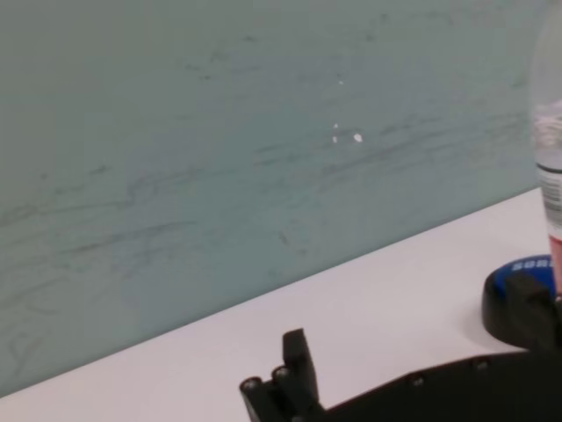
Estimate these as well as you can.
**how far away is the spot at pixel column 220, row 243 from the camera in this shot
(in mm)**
509 mm

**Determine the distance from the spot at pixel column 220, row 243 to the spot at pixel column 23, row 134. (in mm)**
192 mm

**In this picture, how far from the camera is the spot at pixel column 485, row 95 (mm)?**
596 mm

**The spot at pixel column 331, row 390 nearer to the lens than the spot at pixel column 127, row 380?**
yes

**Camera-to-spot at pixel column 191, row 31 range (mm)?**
467 mm

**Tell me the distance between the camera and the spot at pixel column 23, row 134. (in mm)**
431 mm

